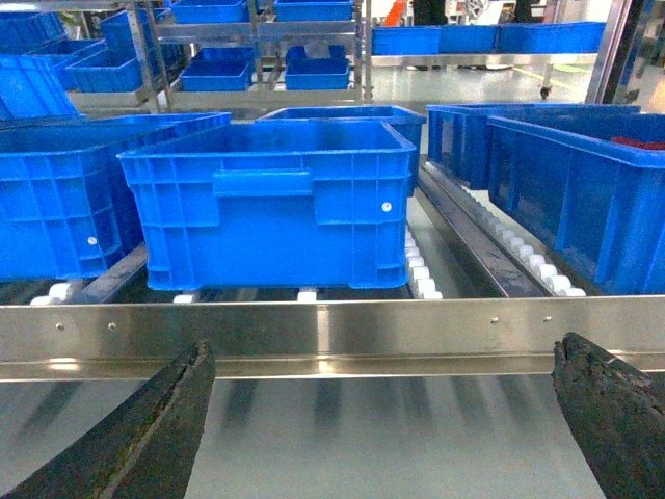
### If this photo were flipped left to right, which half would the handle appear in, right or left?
right

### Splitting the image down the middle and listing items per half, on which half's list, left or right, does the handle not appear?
right

